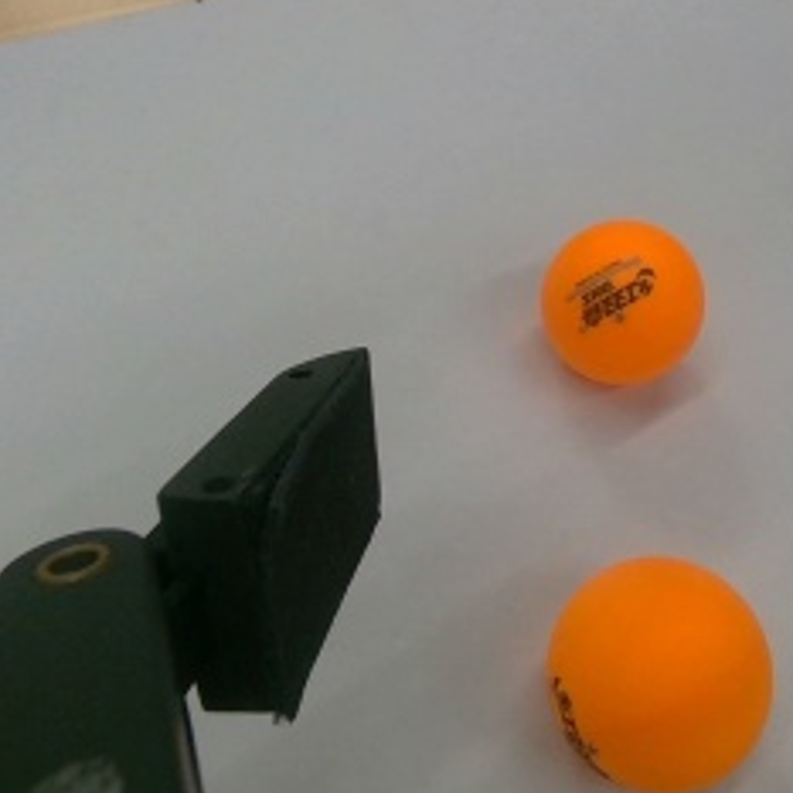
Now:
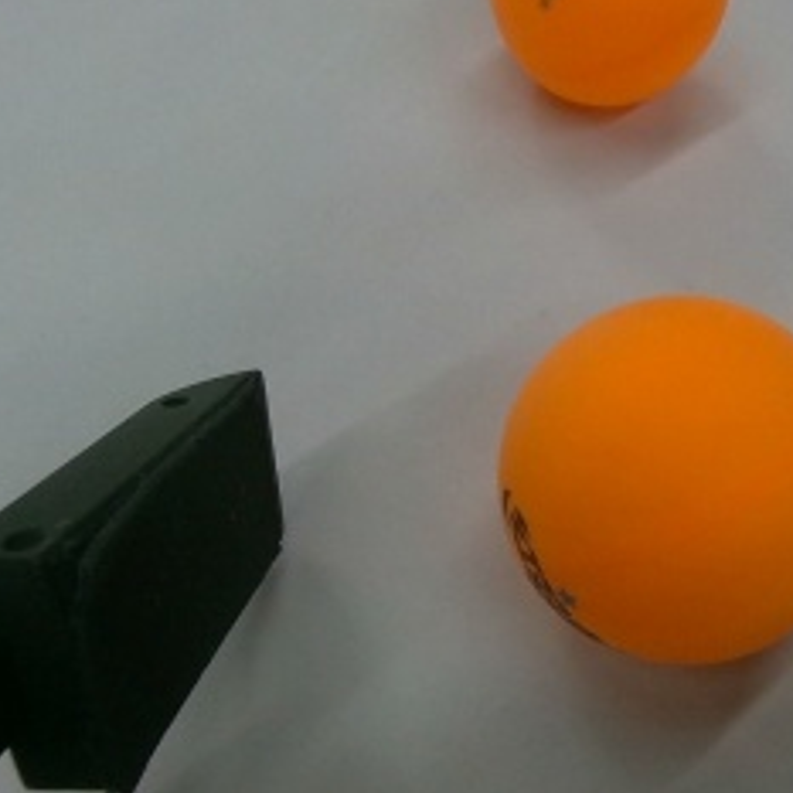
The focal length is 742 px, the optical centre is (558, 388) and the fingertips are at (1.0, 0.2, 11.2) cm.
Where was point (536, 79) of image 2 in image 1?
[564, 359]
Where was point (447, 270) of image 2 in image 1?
[499, 498]
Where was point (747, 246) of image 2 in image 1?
[707, 493]
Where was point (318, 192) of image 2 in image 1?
[408, 431]
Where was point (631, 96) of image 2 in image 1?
[634, 378]
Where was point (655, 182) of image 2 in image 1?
[645, 438]
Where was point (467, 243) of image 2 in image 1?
[513, 478]
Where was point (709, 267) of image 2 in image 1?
[681, 507]
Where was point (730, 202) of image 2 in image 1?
[696, 458]
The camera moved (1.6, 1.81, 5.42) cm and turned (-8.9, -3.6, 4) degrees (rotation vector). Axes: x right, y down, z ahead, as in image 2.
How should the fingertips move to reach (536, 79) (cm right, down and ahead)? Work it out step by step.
Match in image 1: (564, 359)
Lens distortion: small
With the camera's turn undone = (564, 359) rotated by (8.9, 3.6, -4) degrees = (605, 240)
Shift in y = 240 - 79 = 161 px
Pixels from centre = 240 - 388 = -148 px
Depth = (focal length * move down - pixels from centre * move ahead) / shift = (742 * 1.81 - (-148) * 5.42) / 161 = (1343.02 - (-802.16)) / 161 = 2145.18 / 161 = 13.3 cm
Right of the camera = (x - centre x) * depth / focal length = (536 - 558) * 13.3 / 742 = -0.4 cm
Down from the camera = (y - centre y) * depth / focal length = (79 - 388) * 13.3 / 742 = -5.5 cm
From the fingertips = (right, down, depth) - fingertips = (-0.4, -5.5, 13.3) - (1.0, 0.2, 11.2) = (-1.4, -5.7, 2.1) cm
Would the fingertips close on that exact spot? no
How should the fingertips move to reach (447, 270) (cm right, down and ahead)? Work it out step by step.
Match in image 1: (499, 498)
Lens distortion: small
With the camera's turn undone = (499, 498) rotated by (8.9, 3.6, -4) degrees = (550, 384)
Shift in y = 384 - 270 = 114 px
Pixels from centre = 384 - 388 = -4 px
Depth = (focal length * move down - pixels from centre * move ahead) / shift = (742 * 1.81 - (-4) * 5.42) / 114 = (1343.02 - (-21.68)) / 114 = 1364.7 / 114 = 12.0 cm
Right of the camera = (x - centre x) * depth / focal length = (447 - 558) * 12.0 / 742 = -1.8 cm
Down from the camera = (y - centre y) * depth / focal length = (270 - 388) * 12.0 / 742 = -1.9 cm
From the fingertips = (right, down, depth) - fingertips = (-1.8, -1.9, 12.0) - (1.0, 0.2, 11.2) = (-2.8, -2.1, 0.8) cm
Would the fingertips close on that exact spot? maybe
